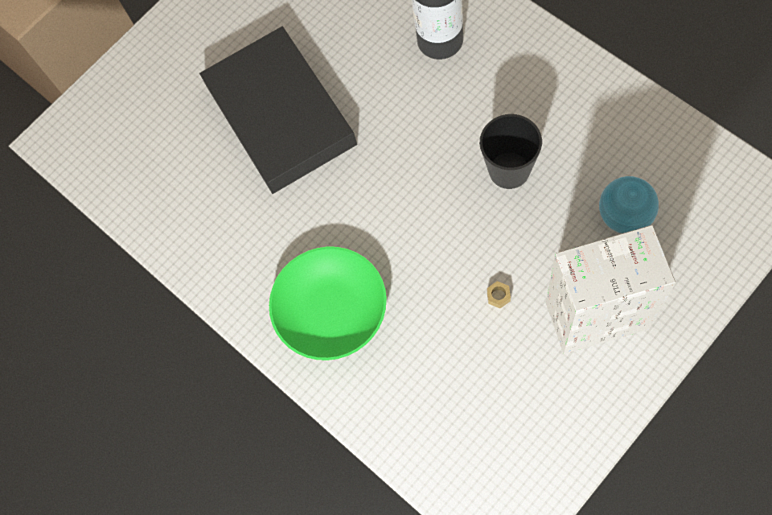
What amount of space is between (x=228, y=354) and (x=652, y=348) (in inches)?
44.68

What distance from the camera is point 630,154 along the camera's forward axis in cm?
118.0

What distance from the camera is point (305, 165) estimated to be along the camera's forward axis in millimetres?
1192

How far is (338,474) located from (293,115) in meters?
0.946

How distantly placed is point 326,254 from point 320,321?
0.079 meters

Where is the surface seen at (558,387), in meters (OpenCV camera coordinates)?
(0.193, 0.145, 1.094)

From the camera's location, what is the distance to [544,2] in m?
2.249

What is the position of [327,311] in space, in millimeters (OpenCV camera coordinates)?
(-68, 64, 1147)

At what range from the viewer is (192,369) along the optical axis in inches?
80.14

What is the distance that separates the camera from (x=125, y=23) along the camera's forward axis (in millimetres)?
1964

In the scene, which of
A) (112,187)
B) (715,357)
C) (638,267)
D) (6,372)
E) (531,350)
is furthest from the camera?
(6,372)

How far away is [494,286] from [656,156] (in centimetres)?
25.7

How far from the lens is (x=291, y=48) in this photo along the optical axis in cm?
123.7

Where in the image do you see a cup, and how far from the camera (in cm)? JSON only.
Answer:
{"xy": [510, 149], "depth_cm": 118.6}

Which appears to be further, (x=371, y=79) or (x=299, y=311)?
(x=371, y=79)

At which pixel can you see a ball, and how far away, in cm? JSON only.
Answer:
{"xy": [628, 204], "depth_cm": 109.1}

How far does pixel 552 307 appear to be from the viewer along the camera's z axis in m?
1.085

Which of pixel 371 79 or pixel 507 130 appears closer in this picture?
pixel 507 130

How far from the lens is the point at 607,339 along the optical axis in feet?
3.603
